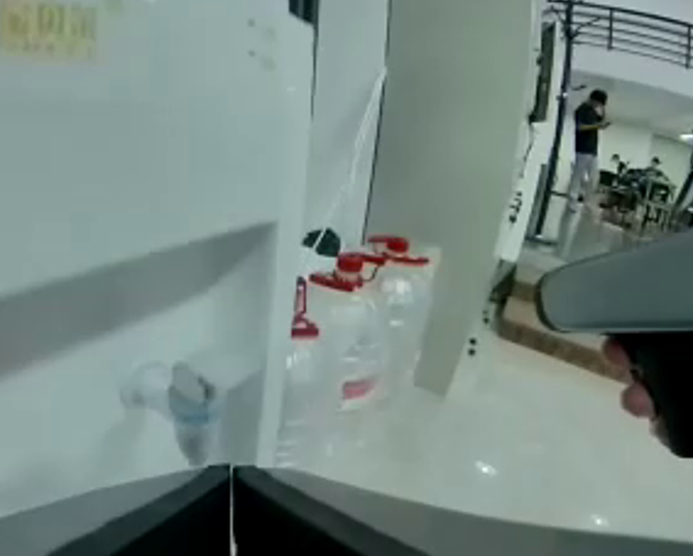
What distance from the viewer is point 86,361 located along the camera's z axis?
131 millimetres

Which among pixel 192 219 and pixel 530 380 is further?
pixel 530 380

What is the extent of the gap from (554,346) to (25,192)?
2.027m

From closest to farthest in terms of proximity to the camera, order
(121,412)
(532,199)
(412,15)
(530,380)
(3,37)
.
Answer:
(3,37) < (121,412) < (412,15) < (530,380) < (532,199)

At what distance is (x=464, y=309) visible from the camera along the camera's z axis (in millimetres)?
1195

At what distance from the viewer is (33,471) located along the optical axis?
0.374 feet

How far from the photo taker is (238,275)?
7.55 inches

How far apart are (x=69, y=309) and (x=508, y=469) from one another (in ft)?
4.101

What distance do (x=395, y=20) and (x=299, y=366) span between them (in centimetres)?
104.6

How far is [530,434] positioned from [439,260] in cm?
67.6

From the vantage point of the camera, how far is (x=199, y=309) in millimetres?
187

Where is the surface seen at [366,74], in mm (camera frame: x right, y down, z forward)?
(88, -640, 1124)

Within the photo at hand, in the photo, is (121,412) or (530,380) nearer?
(121,412)

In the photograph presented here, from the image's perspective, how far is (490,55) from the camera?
966 mm

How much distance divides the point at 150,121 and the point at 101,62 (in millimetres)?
24

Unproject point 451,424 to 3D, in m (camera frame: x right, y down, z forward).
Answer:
(0.354, 0.465, 1.187)

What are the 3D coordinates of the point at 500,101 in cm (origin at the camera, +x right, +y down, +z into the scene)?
(44.3, -47.5, 99.5)

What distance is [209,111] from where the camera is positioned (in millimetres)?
118

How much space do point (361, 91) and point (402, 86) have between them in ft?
0.442

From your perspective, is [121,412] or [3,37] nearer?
[3,37]

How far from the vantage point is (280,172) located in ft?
0.554

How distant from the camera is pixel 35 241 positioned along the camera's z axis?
7.4 centimetres

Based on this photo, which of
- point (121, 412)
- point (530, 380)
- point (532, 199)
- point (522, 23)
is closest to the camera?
point (121, 412)
